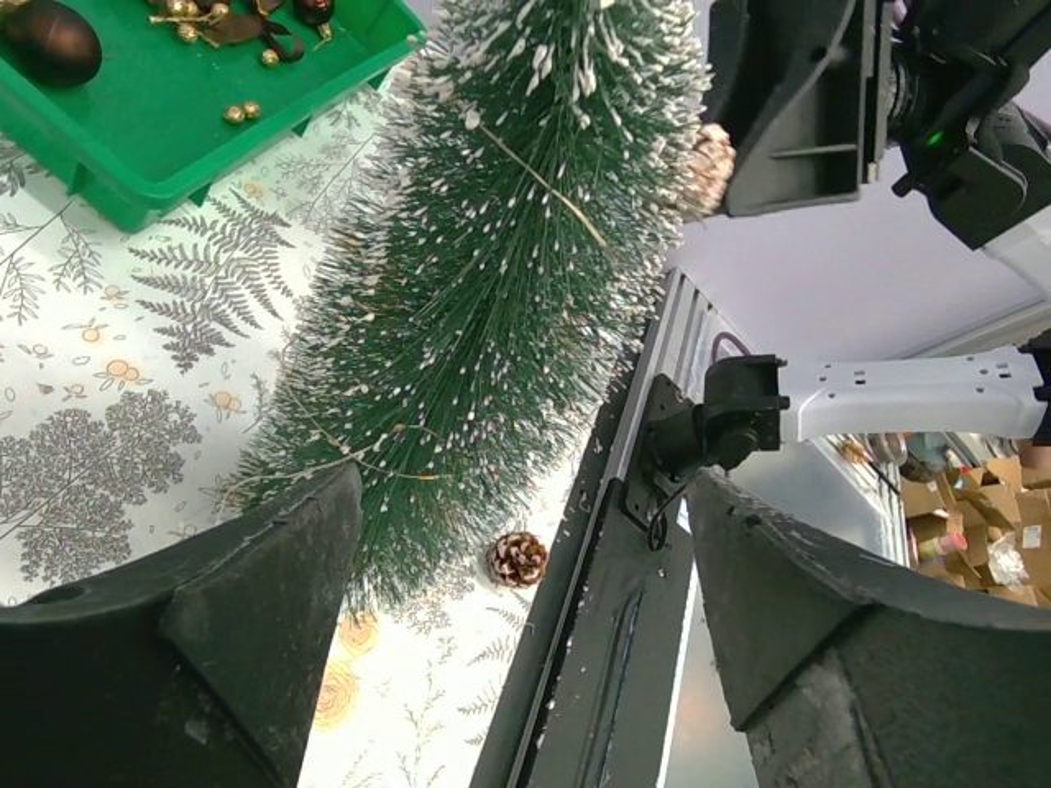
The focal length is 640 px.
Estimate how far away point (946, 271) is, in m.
0.77
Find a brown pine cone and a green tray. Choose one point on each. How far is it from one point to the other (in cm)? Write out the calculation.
Brown pine cone: pixel (516, 558), depth ≈ 46.9 cm
Green tray: pixel (140, 140), depth ≈ 43.8 cm
Difference in the image plane ≈ 39.4 cm
Depth difference = 46.9 − 43.8 = 3.1 cm
Distance = √(difference in the image plane² + depth difference²) = √(39.4² + 3.1²) = 39.5 cm
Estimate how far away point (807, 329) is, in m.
0.88
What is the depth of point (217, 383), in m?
0.41
